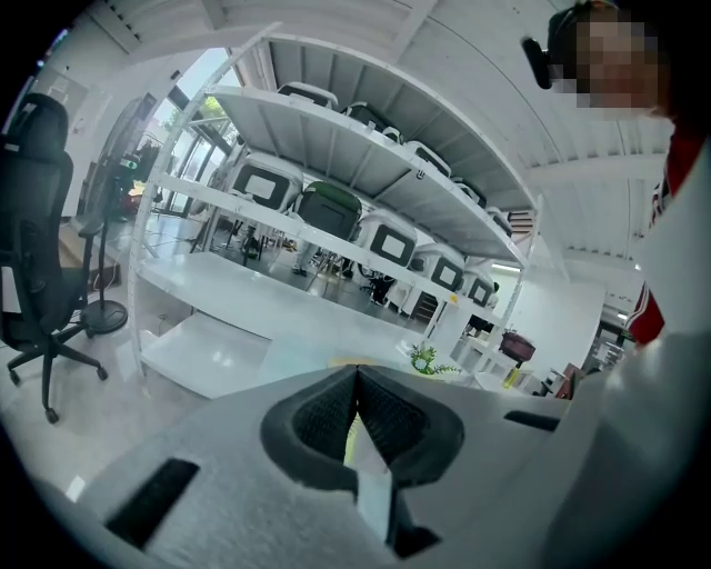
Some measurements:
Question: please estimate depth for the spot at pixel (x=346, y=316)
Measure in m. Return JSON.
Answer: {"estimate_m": 1.037}

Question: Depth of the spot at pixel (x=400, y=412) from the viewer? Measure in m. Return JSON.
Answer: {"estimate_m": 0.068}

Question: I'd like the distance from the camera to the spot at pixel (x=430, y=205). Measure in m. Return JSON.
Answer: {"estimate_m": 0.811}

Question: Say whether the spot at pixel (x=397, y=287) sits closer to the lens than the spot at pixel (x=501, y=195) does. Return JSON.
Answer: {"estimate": false}

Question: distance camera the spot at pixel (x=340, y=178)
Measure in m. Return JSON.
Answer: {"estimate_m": 1.004}

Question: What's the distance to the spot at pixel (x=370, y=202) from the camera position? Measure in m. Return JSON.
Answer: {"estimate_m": 1.111}

